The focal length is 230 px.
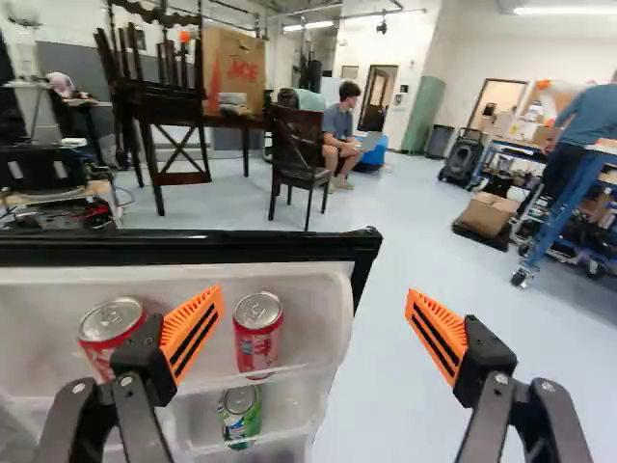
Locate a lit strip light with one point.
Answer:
(569, 11)

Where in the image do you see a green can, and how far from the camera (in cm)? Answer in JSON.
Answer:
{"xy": [240, 415], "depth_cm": 32.7}

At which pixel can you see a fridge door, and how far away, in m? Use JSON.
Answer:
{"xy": [182, 249], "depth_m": 0.227}

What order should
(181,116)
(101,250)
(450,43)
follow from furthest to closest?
1. (450,43)
2. (181,116)
3. (101,250)

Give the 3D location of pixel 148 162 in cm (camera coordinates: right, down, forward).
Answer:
(-119.4, -55.5, 160.2)

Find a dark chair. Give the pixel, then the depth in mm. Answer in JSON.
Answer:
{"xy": [296, 149], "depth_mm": 1737}

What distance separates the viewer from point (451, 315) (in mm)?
143

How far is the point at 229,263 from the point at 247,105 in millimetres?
2362

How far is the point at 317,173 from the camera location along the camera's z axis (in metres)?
1.89

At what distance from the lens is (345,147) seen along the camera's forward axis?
9.257 ft

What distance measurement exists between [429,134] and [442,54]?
1857 mm

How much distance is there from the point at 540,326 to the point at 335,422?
139.2 cm

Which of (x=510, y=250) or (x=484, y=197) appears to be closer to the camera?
(x=510, y=250)

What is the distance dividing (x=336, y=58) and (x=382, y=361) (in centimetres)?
788.5

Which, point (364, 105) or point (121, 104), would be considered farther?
point (364, 105)

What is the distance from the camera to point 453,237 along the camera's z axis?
7.441ft

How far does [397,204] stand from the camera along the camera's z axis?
2881mm

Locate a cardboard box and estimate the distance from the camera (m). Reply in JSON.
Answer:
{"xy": [230, 72], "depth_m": 1.961}

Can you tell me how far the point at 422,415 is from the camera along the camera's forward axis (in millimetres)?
846

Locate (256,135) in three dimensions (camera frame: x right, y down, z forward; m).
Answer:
(-1.017, -1.747, 3.785)

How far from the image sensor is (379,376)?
95.1 cm

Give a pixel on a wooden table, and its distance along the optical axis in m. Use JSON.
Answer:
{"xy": [252, 122], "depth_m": 2.027}

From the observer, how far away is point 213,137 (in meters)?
3.35
